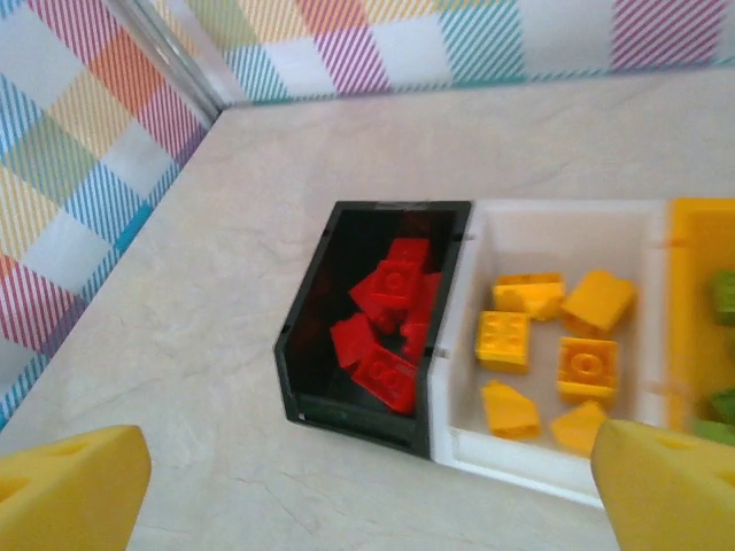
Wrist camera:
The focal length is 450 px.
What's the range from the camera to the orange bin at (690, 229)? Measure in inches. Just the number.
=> 10.6
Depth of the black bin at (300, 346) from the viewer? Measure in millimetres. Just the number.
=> 344
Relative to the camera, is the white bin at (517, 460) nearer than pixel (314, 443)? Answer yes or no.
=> Yes.
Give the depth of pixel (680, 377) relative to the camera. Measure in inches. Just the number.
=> 8.8
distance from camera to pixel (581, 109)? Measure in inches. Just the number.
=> 17.6
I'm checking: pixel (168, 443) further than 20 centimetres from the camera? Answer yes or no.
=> Yes.
